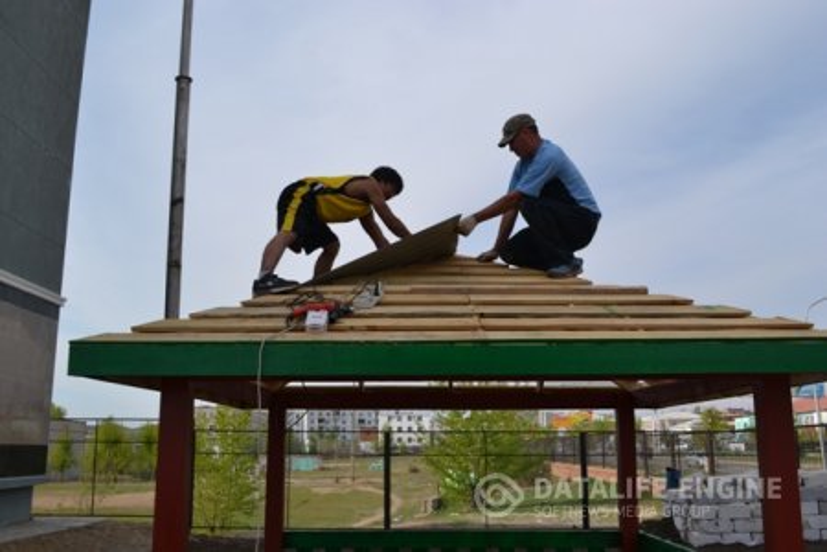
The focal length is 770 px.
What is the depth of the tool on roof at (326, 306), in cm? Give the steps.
Opposite edges: (287, 314), (352, 312)
Physical span: about 35.6 cm
Span in the image = sqrt((352 - 287)^2 + (314 - 312)^2) = 65 px
Depth = focal length * physical span / span in the image = 770 * 35.6 / 65 = 421.7 cm
